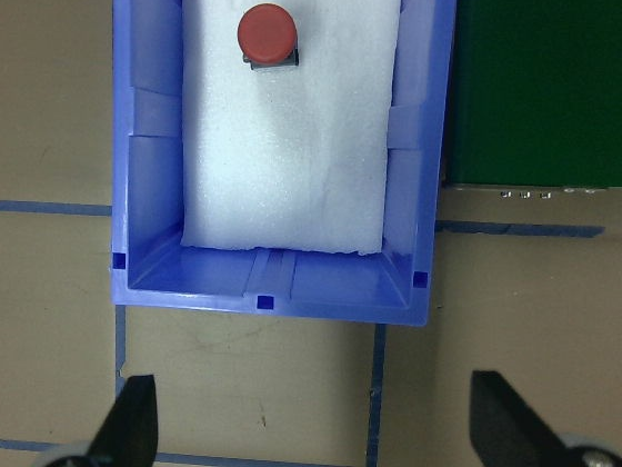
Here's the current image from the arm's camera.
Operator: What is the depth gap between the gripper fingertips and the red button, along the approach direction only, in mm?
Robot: 189 millimetres
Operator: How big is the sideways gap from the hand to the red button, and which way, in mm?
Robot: 15 millimetres to the left
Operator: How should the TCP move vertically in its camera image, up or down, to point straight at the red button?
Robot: Up
